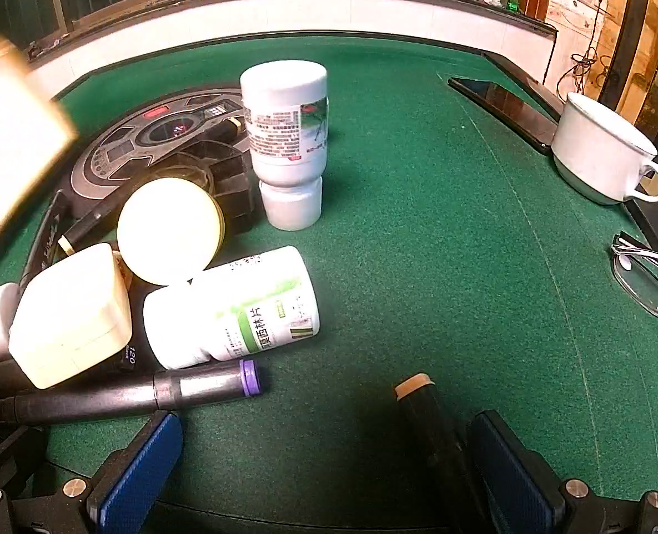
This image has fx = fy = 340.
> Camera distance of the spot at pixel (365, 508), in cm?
Roughly 9 centimetres
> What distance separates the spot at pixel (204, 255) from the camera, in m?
Roughly 0.11 metres
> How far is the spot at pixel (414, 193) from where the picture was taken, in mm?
Roughly 186 millimetres
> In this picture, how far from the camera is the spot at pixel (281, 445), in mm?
Roughly 99 millimetres
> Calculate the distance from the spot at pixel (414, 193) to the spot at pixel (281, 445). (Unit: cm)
Roughly 15 centimetres
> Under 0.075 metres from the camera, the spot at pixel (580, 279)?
No
